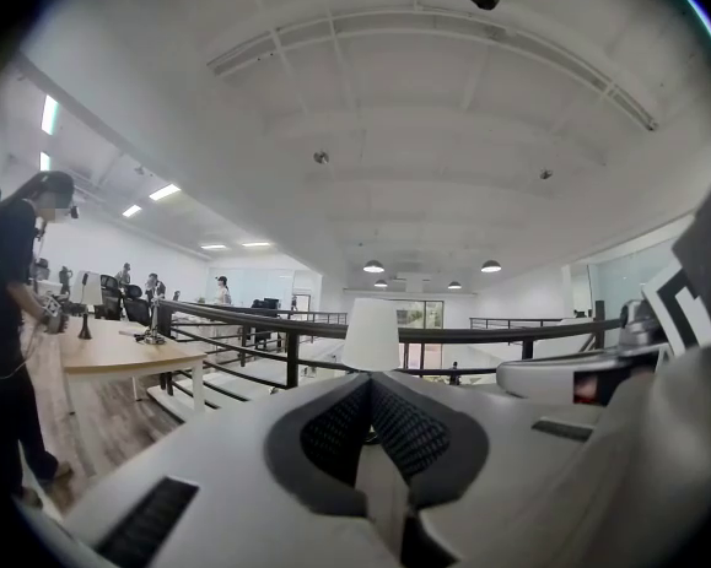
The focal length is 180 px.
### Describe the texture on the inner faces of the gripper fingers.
The inner faces have a dark, mesh-like pattern of small repeating holes or dimples.

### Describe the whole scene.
A wide-angle view shows a bright indoor space with a high white ceiling, a dark railing and a pale lampshade-like object just beyond a pair of dark gripper fingers. On the left, a person in dark clothing and a cap stands at a wooden-topped table, with more people and dark chairs farther back.

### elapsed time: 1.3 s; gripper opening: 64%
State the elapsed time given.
1.3 s

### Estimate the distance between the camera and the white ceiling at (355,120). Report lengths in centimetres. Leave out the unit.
183

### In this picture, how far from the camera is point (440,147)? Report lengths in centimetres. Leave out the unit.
207

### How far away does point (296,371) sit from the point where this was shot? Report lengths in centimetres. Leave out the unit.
97

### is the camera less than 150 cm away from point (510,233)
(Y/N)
N.

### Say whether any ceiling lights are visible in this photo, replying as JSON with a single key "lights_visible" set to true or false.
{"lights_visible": true}

